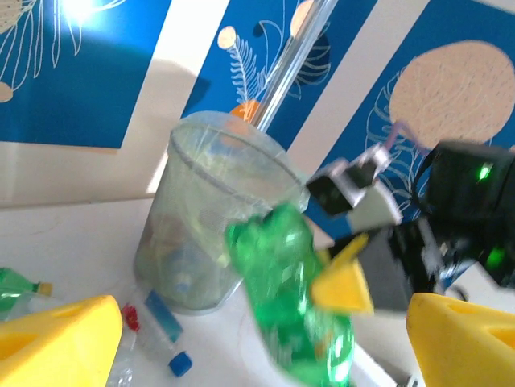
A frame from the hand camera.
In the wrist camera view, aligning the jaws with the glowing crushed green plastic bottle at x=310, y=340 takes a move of 32 millimetres right and 102 millimetres down.
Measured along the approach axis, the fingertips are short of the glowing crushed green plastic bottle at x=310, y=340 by 73 millimetres.
